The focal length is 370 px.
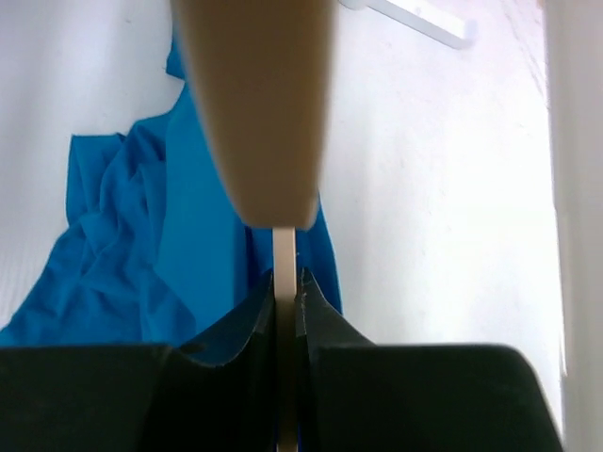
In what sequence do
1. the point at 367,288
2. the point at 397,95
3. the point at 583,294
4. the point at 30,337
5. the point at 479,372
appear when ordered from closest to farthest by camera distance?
1. the point at 479,372
2. the point at 30,337
3. the point at 367,288
4. the point at 397,95
5. the point at 583,294

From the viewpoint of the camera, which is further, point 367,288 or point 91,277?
point 367,288

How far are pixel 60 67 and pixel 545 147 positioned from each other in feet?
2.002

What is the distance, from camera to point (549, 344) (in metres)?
0.501

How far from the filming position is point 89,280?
26.5 cm

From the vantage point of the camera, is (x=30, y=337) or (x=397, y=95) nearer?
(x=30, y=337)

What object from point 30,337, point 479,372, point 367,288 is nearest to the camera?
point 479,372

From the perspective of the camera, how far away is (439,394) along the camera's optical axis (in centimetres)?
3.1

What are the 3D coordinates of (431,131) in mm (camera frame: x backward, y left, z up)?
(-458, -159, 120)

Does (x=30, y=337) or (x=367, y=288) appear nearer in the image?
(x=30, y=337)

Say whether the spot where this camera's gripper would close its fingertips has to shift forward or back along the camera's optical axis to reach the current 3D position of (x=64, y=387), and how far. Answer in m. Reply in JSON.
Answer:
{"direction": "back", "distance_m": 0.118}

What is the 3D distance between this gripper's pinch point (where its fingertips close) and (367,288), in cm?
26.1

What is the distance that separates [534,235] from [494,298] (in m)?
0.122

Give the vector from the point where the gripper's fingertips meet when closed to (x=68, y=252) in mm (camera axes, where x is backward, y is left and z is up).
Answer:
(-120, 166, 2)

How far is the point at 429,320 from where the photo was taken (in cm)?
42.3

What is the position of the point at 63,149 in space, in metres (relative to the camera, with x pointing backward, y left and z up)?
(-0.297, 0.193, 0.064)

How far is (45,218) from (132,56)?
0.518 ft

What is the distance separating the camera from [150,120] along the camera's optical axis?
12.69 inches

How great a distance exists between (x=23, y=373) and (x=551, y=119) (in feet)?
2.267

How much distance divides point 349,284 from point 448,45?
1.142ft

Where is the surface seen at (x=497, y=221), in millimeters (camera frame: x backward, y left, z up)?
(-487, -256, 9)

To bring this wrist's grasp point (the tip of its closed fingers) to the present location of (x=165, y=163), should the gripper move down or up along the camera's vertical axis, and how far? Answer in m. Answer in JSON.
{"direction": "up", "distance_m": 0.074}

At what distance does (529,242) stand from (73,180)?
1.779 ft

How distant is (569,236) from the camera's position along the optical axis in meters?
0.536

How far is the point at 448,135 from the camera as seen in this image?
0.468 m

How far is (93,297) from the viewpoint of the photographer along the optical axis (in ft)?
0.872

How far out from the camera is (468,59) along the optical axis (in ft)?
1.644
